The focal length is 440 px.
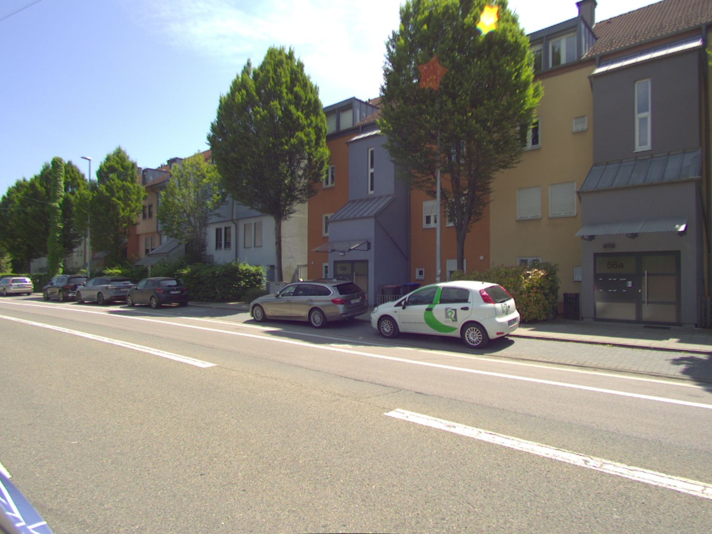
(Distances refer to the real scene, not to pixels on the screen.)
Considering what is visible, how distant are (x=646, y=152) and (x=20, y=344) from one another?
17.8 metres

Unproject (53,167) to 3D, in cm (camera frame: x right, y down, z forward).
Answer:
(-2696, -857, 3939)

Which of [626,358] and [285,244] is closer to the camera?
[626,358]

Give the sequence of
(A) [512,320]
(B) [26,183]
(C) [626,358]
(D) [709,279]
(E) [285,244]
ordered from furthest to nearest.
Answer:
1. (B) [26,183]
2. (E) [285,244]
3. (D) [709,279]
4. (A) [512,320]
5. (C) [626,358]

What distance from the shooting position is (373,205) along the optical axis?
20803 mm

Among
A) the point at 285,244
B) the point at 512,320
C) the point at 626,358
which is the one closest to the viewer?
the point at 626,358

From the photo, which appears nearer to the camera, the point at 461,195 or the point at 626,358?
the point at 626,358

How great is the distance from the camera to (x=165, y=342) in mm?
9790

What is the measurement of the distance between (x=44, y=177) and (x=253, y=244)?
2576 centimetres

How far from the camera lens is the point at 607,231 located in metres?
12.9

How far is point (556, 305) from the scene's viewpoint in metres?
13.6

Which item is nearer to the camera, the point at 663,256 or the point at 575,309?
the point at 663,256

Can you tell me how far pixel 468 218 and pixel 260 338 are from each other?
8.84 metres

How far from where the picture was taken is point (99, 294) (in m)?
24.7

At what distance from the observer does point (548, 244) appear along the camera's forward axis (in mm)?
17028

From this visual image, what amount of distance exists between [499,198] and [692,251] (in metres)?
7.45

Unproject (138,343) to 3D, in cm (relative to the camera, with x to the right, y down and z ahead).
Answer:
(-471, 162, 960)

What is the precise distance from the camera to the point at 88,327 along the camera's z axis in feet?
42.3

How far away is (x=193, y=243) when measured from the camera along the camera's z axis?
90.4 feet

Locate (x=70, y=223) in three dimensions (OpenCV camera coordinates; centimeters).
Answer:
(-2591, -386, 4012)

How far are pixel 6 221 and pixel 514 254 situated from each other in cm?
4740

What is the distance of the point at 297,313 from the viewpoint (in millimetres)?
14527

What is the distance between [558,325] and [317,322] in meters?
7.31
